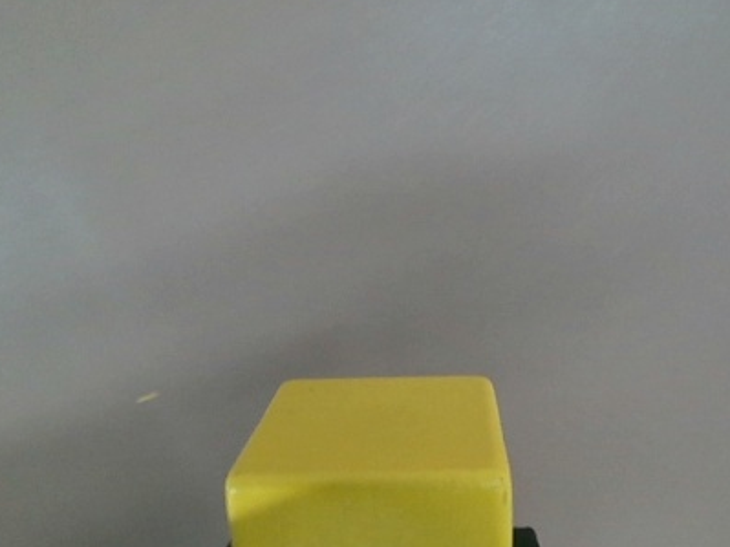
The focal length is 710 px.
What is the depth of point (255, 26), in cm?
39.4
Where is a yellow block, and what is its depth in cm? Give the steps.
Pixel: (372, 483)
Opposite edges: (233, 543), (509, 543)
Span in the image = 509 − 233 = 276 px
Physical span ≈ 4.9 cm
Distance = focal length × physical span / span in the image = 710 × 4.9 / 276 = 12.6 cm
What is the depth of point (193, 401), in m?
0.460
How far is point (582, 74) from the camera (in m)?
0.396
